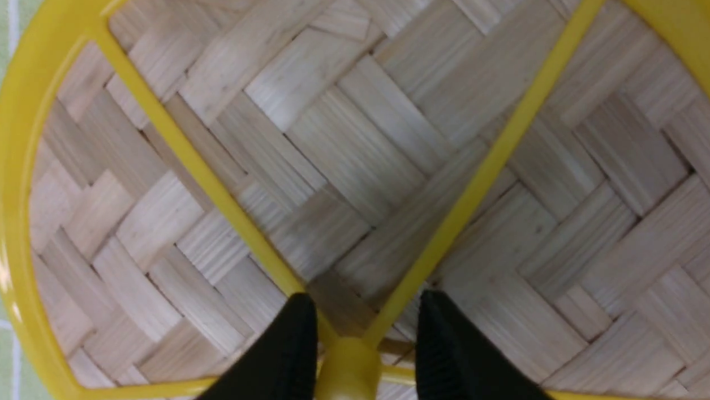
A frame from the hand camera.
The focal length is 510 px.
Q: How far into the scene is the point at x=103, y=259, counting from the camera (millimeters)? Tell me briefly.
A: Seen from the camera, the point at x=103, y=259 lies at a depth of 133 mm.
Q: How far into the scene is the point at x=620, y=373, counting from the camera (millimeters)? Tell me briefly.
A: Seen from the camera, the point at x=620, y=373 lies at a depth of 122 mm.
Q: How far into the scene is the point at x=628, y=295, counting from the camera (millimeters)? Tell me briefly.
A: Seen from the camera, the point at x=628, y=295 lies at a depth of 120 mm.
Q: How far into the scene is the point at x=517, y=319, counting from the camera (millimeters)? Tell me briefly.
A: Seen from the camera, the point at x=517, y=319 lies at a depth of 124 mm.
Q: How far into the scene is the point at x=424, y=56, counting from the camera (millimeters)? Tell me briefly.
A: Seen from the camera, the point at x=424, y=56 lies at a depth of 110 mm.
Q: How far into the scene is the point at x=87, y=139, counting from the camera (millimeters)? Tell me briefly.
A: Seen from the camera, the point at x=87, y=139 lies at a depth of 127 mm.
